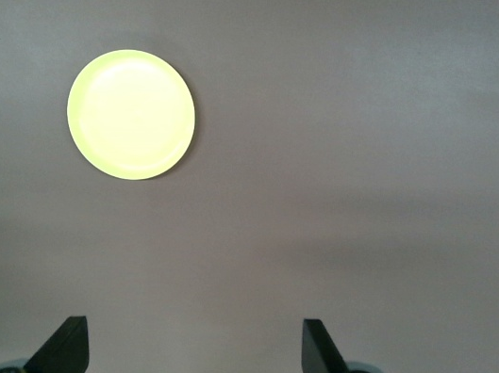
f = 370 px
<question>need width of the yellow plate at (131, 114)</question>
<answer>18.5 centimeters</answer>
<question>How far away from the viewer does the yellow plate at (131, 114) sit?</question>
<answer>54.0 centimeters</answer>
